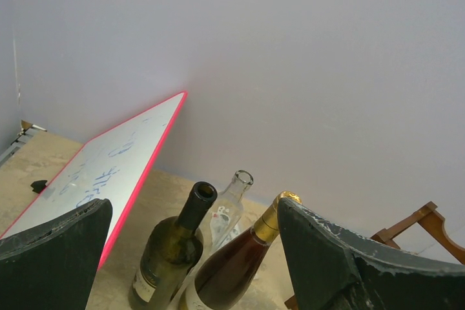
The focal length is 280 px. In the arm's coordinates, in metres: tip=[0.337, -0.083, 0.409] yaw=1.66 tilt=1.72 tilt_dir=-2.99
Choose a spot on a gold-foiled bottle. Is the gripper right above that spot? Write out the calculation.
Gold-foiled bottle: pixel (217, 287)
Spot straight below the gripper: below the picture
Error right in the picture ≈ 0.114 m
Error up in the picture ≈ 0.089 m
Picture right, in the arm's axes = (cos(yaw), sin(yaw)) = (cos(1.66), sin(1.66)) = (-0.089, 0.996)
Picture up, in the arm's axes = (-sin(yaw), cos(yaw)) = (-0.996, -0.089)
Move = error right × picture right + error up × picture up = 0.114 × (-0.089, 0.996) + 0.089 × (-0.996, -0.089) = (-0.099, 0.106) m
New position = tip + move = (0.337, -0.083) + (-0.099, 0.106) = (0.238, 0.023) m
Length of the move = √((-0.099)² + 0.106²) = 0.145 m
Lined up (within 0.02 m)? 0.145 ≥ 0.02, so no
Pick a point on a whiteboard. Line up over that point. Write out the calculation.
Whiteboard: pixel (107, 169)
Spot straight below the gripper: below the picture
Error right in the picture ≈ -0.078 m
Error up in the picture ≈ 0.223 m
Picture right, in the arm's axes = (cos(yaw), sin(yaw)) = (cos(1.66), sin(1.66)) = (-0.089, 0.996)
Picture up, in the arm's axes = (-sin(yaw), cos(yaw)) = (-0.996, -0.089)
Move = error right × picture right + error up × picture up = -0.078 × (-0.089, 0.996) + 0.223 × (-0.996, -0.089) = (-0.215, -0.098) m
New position = tip + move = (0.337, -0.083) + (-0.215, -0.098) = (0.122, -0.181) m
Length of the move = √((-0.215)² + (-0.098)²) = 0.236 m
Lined up before the move (within 0.02 m)? 0.236 ≥ 0.02, so no
